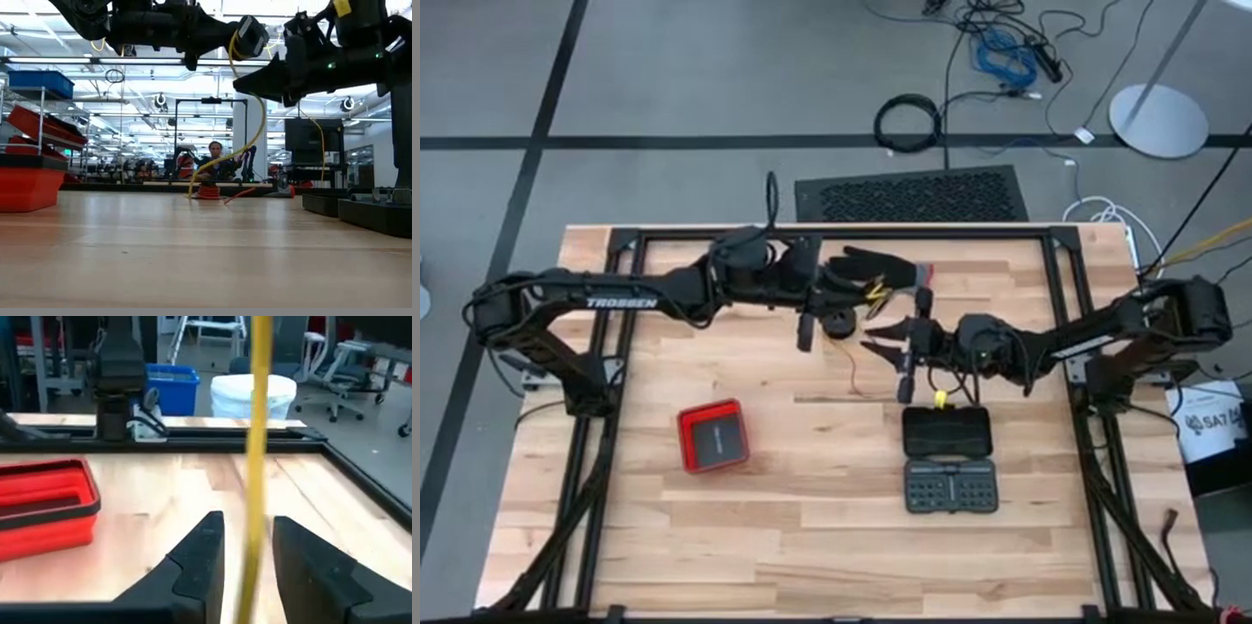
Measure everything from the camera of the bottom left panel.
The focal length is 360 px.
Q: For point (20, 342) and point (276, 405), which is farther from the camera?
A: point (20, 342)
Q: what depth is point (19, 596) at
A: approx. 30.4 centimeters
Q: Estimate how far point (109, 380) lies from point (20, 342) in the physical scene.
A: approx. 236.7 centimeters
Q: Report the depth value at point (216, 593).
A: approx. 8.0 centimeters
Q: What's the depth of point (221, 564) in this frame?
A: approx. 8.2 centimeters
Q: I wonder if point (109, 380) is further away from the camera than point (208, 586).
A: yes
